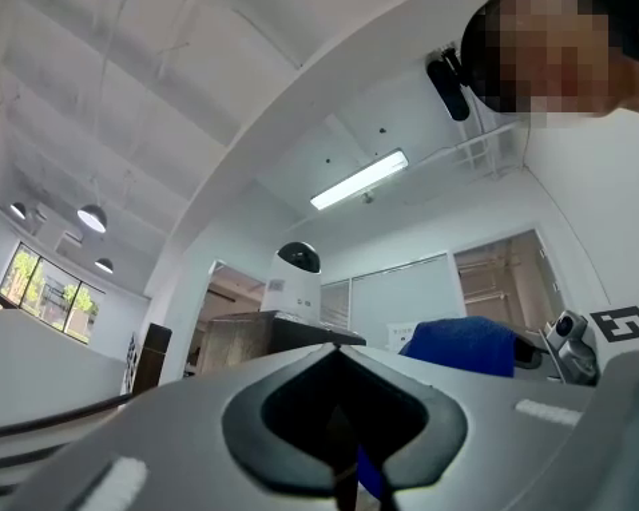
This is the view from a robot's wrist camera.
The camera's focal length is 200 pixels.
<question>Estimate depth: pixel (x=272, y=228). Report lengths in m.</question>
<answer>Approx. 3.44 m.</answer>
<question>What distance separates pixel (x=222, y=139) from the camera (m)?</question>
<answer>Approx. 2.21 m.</answer>
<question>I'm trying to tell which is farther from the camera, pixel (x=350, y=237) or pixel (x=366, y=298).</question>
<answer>Pixel (x=350, y=237).</answer>
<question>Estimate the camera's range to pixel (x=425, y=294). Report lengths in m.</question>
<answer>Approx. 2.00 m.</answer>
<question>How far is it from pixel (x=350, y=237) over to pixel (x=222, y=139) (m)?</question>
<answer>Approx. 2.27 m.</answer>
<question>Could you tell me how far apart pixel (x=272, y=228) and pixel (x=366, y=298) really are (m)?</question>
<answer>Approx. 1.99 m.</answer>
